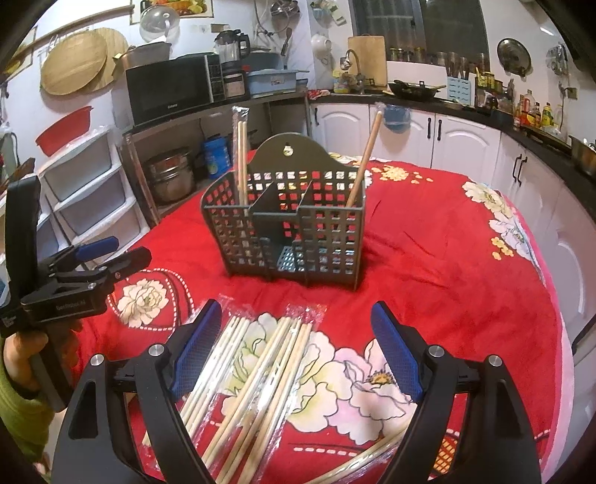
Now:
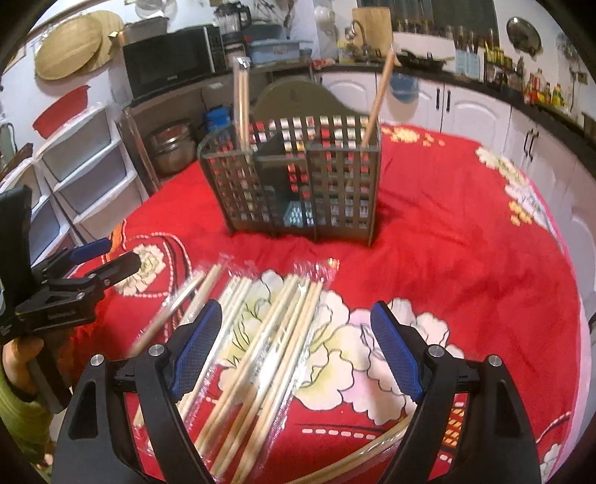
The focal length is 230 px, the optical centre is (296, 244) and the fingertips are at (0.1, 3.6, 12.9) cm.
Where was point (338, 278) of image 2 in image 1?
[326, 321]
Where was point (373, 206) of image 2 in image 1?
[357, 256]
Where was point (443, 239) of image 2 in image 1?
[422, 282]
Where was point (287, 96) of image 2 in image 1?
[282, 149]
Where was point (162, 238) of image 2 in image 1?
[164, 274]
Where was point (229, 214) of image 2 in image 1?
[228, 258]
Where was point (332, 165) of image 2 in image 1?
[321, 222]
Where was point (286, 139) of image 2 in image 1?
[280, 189]
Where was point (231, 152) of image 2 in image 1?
[231, 205]
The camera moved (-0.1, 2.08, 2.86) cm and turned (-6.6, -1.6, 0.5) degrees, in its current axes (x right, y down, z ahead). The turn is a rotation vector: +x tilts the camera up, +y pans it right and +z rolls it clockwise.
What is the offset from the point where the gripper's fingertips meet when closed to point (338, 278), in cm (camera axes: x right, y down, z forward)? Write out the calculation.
Match in image 1: (326, 321)
Lens distortion: too large to triangulate
Depth by eye ≈ 20.9 cm
Right of the camera ≈ 4.0 cm
Down from the camera ≈ 3.1 cm
Offset = (right, down, depth) − fingertips = (4.0, 3.1, 20.9) − (0.1, 3.6, 12.9) = (3.9, -0.5, 8.0) cm
Between the fingers? no
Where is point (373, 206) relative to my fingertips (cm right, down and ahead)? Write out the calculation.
Match in image 1: (357, 256)
Lens distortion: too large to triangulate
Depth by eye ≈ 20.5 cm
Right of the camera ≈ 7.2 cm
Down from the camera ≈ -3.6 cm
Offset = (right, down, depth) − fingertips = (7.2, -3.6, 20.5) − (0.1, 3.6, 12.9) = (7.1, -7.2, 7.6) cm
Between the fingers? no
